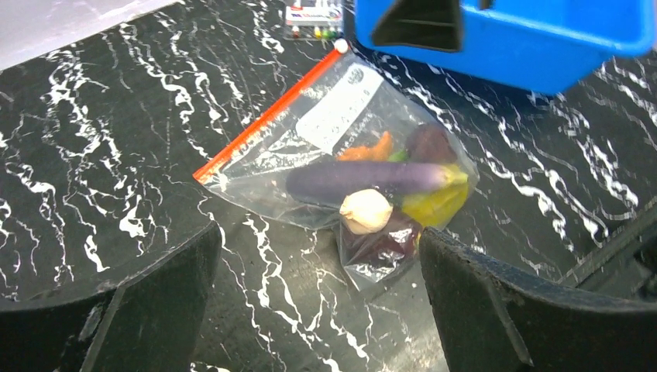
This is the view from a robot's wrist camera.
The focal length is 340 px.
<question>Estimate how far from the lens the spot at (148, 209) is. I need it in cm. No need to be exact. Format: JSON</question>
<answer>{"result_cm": 43}</answer>
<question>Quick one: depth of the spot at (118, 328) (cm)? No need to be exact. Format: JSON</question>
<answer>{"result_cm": 8}</answer>
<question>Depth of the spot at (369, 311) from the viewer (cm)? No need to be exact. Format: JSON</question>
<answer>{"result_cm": 39}</answer>
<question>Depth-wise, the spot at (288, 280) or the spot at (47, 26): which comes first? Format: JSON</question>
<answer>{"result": "spot at (288, 280)"}</answer>
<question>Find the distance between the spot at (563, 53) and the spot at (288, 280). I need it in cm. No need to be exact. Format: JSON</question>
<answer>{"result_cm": 45}</answer>
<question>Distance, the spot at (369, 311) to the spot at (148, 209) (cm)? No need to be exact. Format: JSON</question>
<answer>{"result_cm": 30}</answer>
